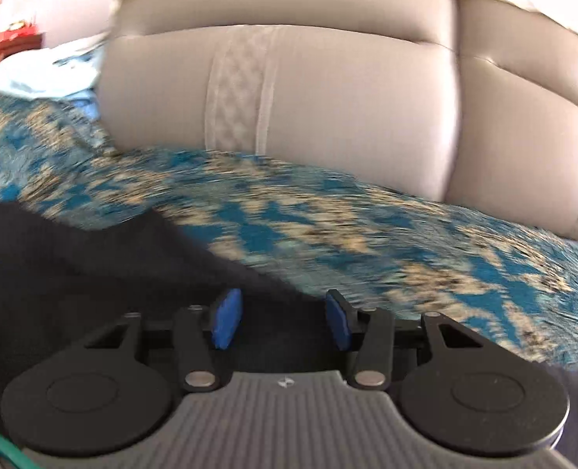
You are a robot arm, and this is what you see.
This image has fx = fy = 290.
**Where along the depth axis is the point at <454, 186>, counting from the camera? Tell me briefly.**
Looks like 42.4cm.

**Give me the depth of the pants at <95, 265>. Tell me briefly.**
Approximately 16.3cm.

**Distance of the point at <107, 91> from the lens? Tell me briefly.**
Maybe 46.3cm.

**From where this photo was taken, how far away is the point at <123, 22>? Tell me briefly.**
44.1cm or so.

